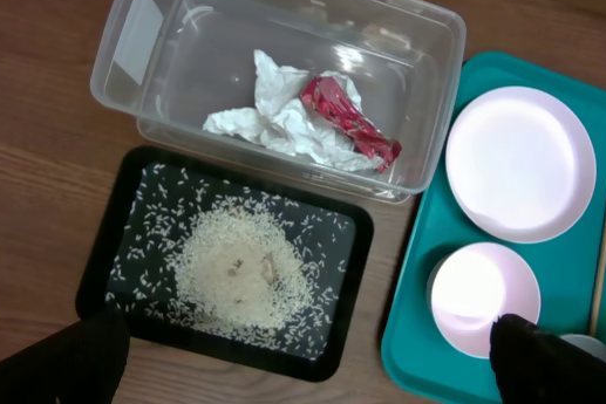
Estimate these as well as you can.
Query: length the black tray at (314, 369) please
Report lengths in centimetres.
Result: I'd guess 28.7 centimetres.
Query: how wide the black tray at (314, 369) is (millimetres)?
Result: Somewhere near 200 millimetres.
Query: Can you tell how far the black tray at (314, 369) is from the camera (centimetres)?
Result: The depth is 41.8 centimetres.
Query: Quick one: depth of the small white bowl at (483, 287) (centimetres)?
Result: Around 44.6 centimetres.
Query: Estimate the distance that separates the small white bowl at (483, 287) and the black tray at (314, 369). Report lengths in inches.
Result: Estimated: 8.5 inches.
